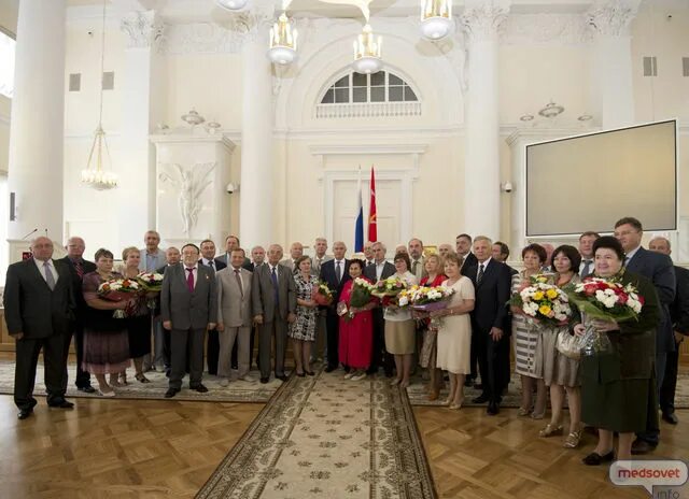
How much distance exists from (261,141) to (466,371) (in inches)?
280

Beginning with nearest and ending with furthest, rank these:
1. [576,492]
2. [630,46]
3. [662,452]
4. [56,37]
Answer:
[576,492] < [662,452] < [56,37] < [630,46]

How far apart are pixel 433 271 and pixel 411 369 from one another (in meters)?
1.33

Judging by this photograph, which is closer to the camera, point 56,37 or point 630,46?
point 56,37

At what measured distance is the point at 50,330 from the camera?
407 cm

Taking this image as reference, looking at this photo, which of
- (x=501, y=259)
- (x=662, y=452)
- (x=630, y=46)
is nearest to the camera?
(x=662, y=452)

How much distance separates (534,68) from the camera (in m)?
9.81

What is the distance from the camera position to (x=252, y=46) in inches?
373

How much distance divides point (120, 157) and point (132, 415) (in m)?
7.60

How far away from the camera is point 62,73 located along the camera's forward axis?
740cm

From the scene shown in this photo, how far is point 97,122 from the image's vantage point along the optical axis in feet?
35.0

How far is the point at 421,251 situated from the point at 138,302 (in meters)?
3.53

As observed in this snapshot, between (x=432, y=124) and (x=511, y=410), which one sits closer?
(x=511, y=410)

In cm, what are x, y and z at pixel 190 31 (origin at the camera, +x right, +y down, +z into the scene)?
(-363, -513, 1031)

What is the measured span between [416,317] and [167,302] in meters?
2.60

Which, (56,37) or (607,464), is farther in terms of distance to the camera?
(56,37)

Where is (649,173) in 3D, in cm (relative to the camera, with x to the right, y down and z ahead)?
(447, -111, 642)

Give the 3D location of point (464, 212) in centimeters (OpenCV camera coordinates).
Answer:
(265, -82, 967)

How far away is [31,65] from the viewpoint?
23.1 feet

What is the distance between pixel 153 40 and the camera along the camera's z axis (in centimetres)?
992

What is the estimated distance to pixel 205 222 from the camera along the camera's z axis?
943 centimetres

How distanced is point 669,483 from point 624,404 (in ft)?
1.88

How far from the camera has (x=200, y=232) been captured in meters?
9.45
